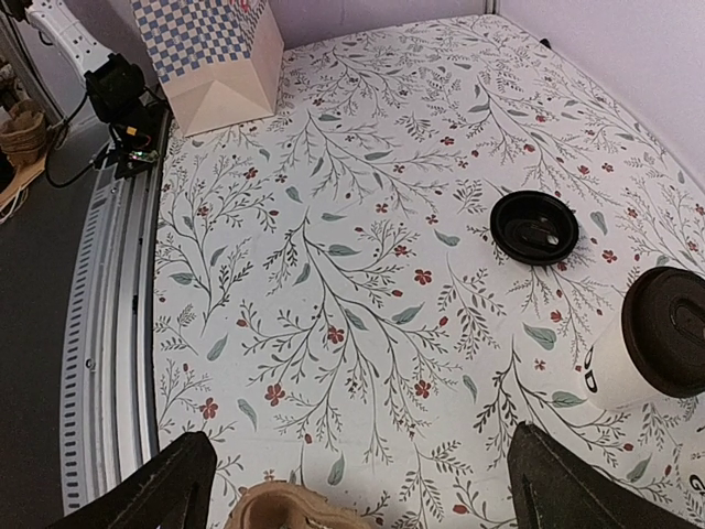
Depth reading at the spot at pixel (171, 25)?
The camera is 0.389 metres from the spot at pixel (171, 25).

What's the camera depth reading for the spot at pixel (479, 144)?
Maybe 0.431 metres.

Distance of the spot at pixel (171, 25) relative to the spot at pixel (221, 66)?
approx 0.095 metres

How far away does the spot at pixel (253, 87) sit from the point where this was shot?
The spot at pixel (253, 87) sits about 0.477 metres away.

From this vantage point, how far off is the spot at pixel (663, 410)?
It's roughly 0.235 metres from the lens.

How far does the camera sit from the spot at pixel (261, 194)?
About 0.429 metres.

Next, the distance between the spot at pixel (253, 87) and the spot at pixel (663, 410).
It's about 0.609 metres.

